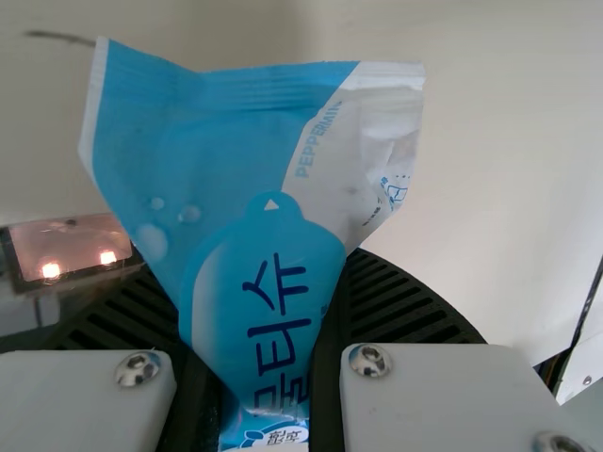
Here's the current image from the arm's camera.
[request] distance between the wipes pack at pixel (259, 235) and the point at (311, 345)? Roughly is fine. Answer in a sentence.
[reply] The estimated distance from the point at (311, 345) to the wipes pack at pixel (259, 235) is 1 inch.
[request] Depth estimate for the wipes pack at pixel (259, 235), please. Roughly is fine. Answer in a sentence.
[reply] From the lens, the wipes pack at pixel (259, 235) is about 3 inches away.
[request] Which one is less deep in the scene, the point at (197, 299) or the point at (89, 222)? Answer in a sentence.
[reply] Measured from the camera, the closer of the point at (197, 299) and the point at (89, 222) is the point at (197, 299).
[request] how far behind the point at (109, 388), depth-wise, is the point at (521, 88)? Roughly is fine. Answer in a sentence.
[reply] Along the optical axis, the point at (521, 88) is offset behind the point at (109, 388) by 6 inches.
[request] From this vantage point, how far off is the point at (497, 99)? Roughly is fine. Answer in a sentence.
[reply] The distance between the lens and the point at (497, 99) is 8 inches.
